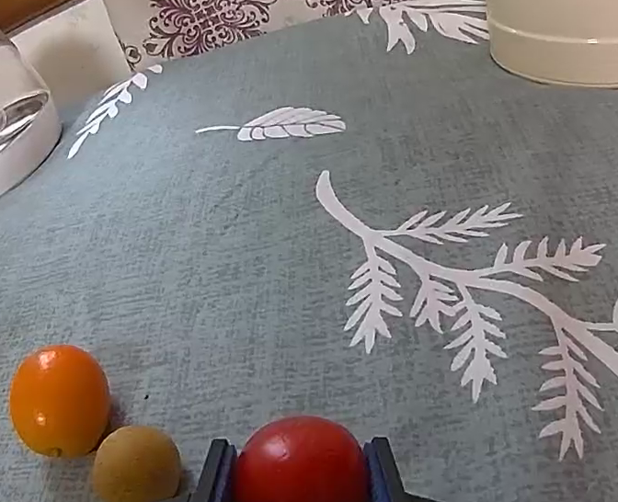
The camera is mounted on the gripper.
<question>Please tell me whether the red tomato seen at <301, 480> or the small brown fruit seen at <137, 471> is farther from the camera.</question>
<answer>the small brown fruit</answer>
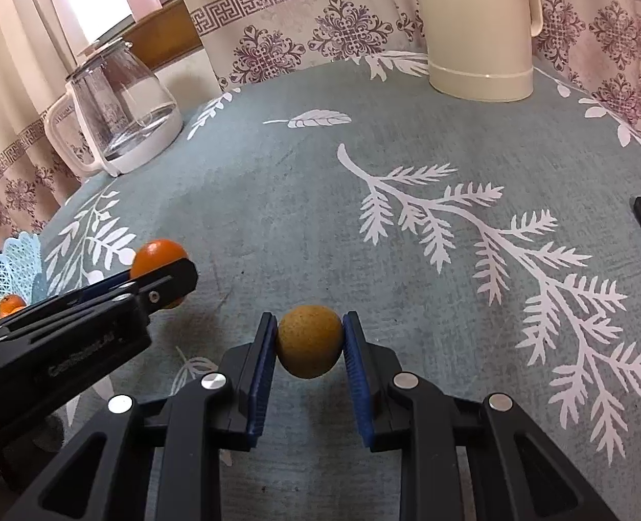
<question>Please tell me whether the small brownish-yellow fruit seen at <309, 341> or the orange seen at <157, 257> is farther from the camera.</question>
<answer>the orange</answer>
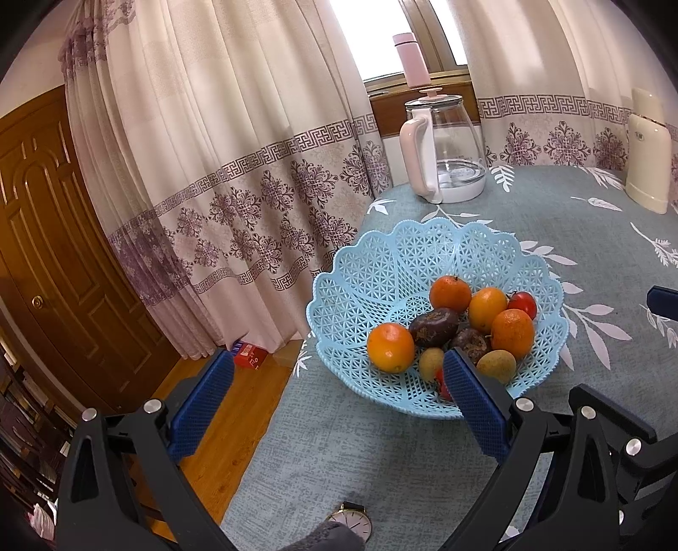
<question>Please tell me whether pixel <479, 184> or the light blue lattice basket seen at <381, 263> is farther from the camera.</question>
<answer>pixel <479, 184></answer>
